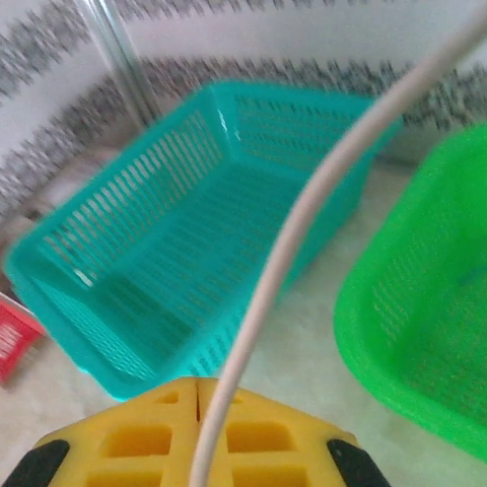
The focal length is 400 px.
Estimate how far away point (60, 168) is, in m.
0.66
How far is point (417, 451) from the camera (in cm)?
27.7
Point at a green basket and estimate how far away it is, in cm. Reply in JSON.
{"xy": [426, 314], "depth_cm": 32.6}
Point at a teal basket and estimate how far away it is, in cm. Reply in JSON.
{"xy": [137, 276], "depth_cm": 47.7}
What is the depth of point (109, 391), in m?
0.27
